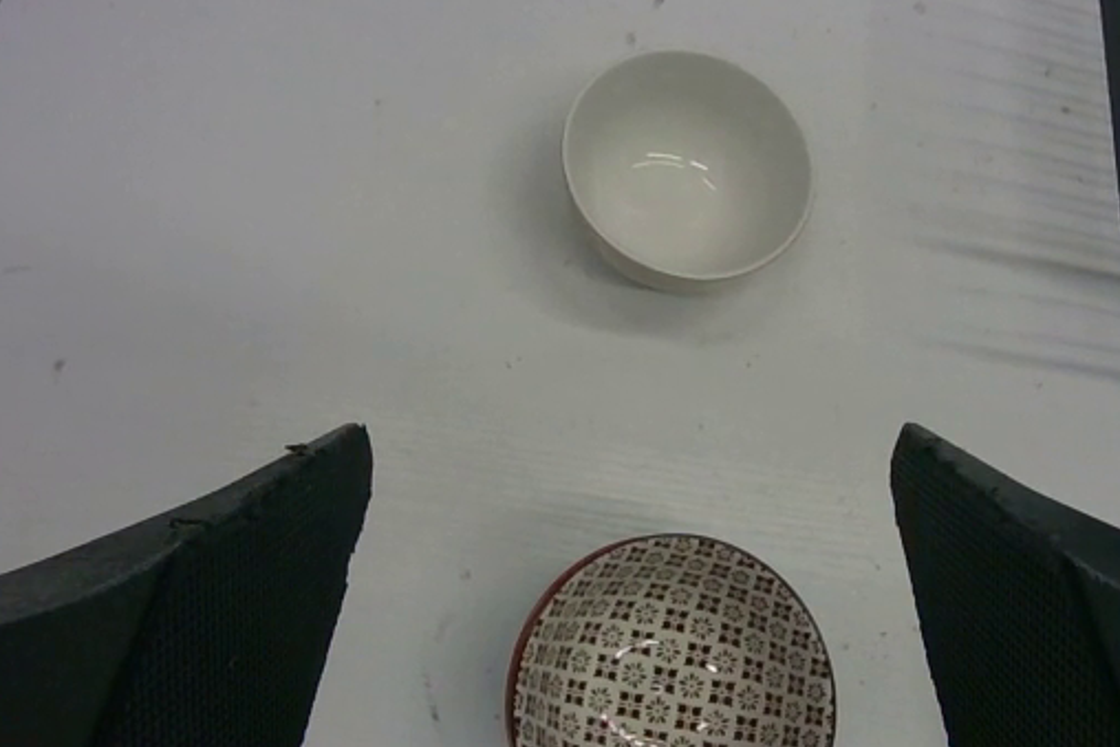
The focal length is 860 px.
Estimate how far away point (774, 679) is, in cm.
33.6
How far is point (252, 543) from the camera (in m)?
0.109
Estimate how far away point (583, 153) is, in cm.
41.3
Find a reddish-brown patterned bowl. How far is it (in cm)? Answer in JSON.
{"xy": [673, 701], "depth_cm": 34.7}
